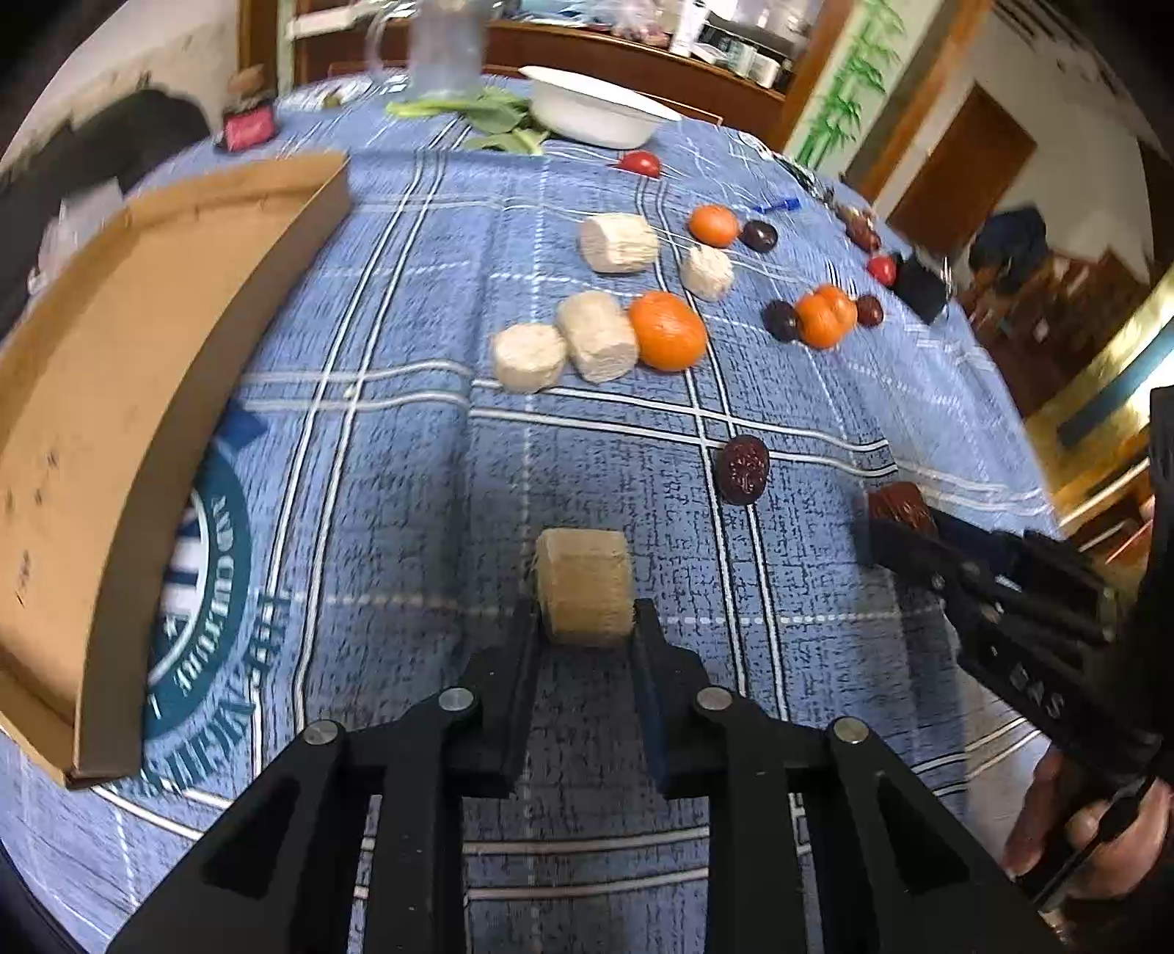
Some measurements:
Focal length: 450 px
**Question:** Find the real distance, not the image one, between the white bowl located at [580, 107] and the beige chunk located at [585, 568]. I need it in mm.
**Answer:** ~364mm

**Question:** Tell me the width of the beige chunk located at [585, 568] in the real world. I need it in mm.
**Answer:** ~24mm

**Question:** Range to the white bowl located at [580, 107] in mm?
**Answer:** ~265mm

